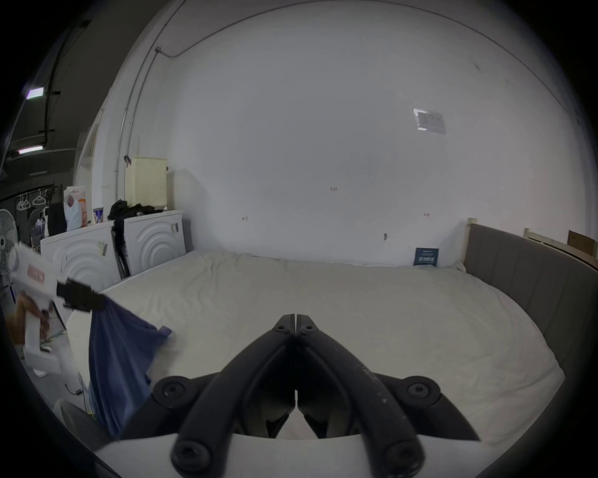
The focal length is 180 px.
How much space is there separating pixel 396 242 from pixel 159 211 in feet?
5.820

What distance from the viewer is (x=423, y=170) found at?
883mm

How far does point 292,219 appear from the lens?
1171 millimetres

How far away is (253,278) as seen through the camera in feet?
2.783

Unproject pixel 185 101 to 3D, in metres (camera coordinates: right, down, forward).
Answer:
(-1.174, -1.426, 1.207)

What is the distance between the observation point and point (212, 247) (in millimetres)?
1414

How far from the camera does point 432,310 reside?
0.503 metres

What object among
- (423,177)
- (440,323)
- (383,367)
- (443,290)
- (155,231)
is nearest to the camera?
(383,367)

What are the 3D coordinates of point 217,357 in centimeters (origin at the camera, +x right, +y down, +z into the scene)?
(-21.1, 30.4, 36.1)

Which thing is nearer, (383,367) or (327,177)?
(383,367)

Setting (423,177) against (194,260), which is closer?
(423,177)

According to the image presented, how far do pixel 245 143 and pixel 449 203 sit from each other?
1.480 meters

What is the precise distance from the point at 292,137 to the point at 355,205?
613 millimetres

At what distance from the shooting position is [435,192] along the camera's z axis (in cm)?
88.5

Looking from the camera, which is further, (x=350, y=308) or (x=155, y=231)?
(x=155, y=231)

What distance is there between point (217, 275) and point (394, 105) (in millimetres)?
1496

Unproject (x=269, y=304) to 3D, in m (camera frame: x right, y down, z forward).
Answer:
(-0.112, 0.243, 0.628)

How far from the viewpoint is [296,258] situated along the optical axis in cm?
121.7

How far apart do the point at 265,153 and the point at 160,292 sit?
106.0cm

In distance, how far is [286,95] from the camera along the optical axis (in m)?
0.989

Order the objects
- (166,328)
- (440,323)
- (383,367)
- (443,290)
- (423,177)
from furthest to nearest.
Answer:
(423,177), (443,290), (440,323), (166,328), (383,367)

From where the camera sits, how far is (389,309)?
563mm

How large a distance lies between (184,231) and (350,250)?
4.943ft
